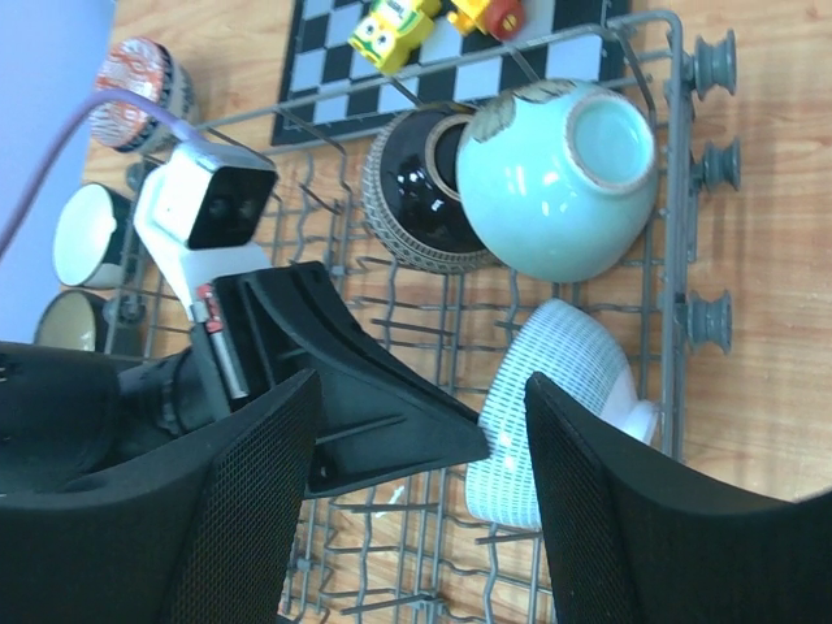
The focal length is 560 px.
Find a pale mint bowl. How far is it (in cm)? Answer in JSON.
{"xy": [557, 172], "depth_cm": 27.1}
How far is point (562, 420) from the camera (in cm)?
10.6
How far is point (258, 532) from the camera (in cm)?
9.9
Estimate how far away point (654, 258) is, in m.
0.342
